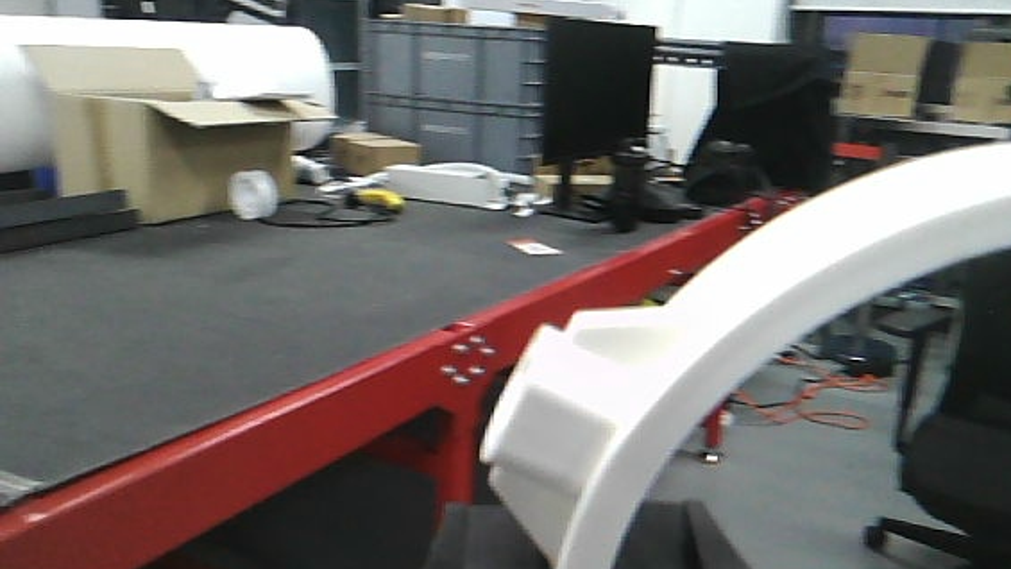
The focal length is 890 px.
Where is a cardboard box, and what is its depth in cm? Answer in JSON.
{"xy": [133, 129], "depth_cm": 172.5}
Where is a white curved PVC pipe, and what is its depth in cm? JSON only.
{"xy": [605, 394], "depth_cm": 10.0}
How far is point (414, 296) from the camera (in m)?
1.485
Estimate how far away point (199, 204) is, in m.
1.896
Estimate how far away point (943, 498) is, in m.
1.707
